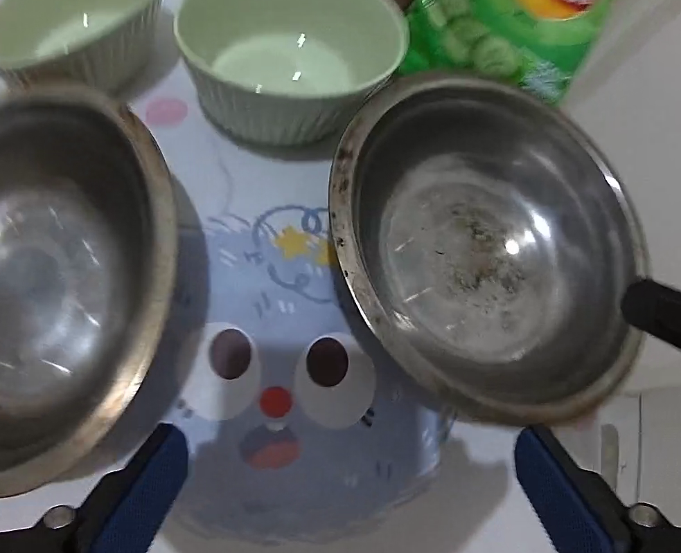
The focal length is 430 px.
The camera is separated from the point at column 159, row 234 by 14.8 centimetres.
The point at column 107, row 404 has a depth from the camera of 12.5 centimetres.
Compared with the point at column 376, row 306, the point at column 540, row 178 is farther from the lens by 6.9 centimetres.
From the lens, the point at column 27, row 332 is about 16.8 centimetres away.
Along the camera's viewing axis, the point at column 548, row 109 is 20.4 centimetres out.
